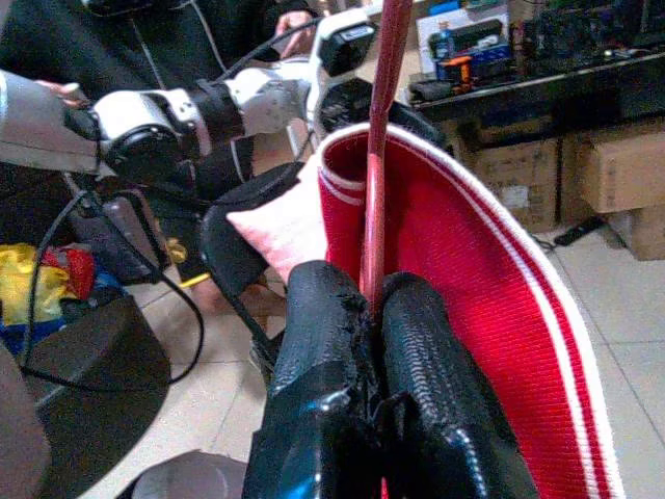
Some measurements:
The point at (19, 119) has a depth from the camera of 0.305 m.
The point at (660, 355) has a depth from the camera of 1.014 m.
The point at (8, 405) has a depth from the camera of 0.253 m.
The point at (641, 229) has a depth from the camera of 1.254 m.
The point at (2, 76) has a depth from the camera of 0.303 m.
The point at (168, 153) has a depth from the camera of 0.379 m.
